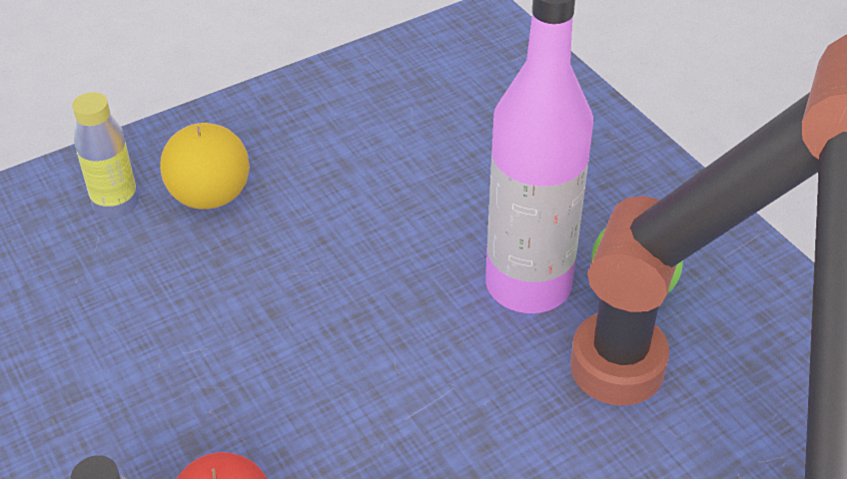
Q: what is distance of the surface at (161, 108) to the camera
Give it in cm. Roughly is fine. Digits only.
A: 237
Q: Farther one, the bottle near (103, 157) or the surface at (61, 138)?
A: surface at (61, 138)
Q: Out of the surface at (371, 316) and the surface at (685, 122), which one is the farther away?
A: surface at (685, 122)
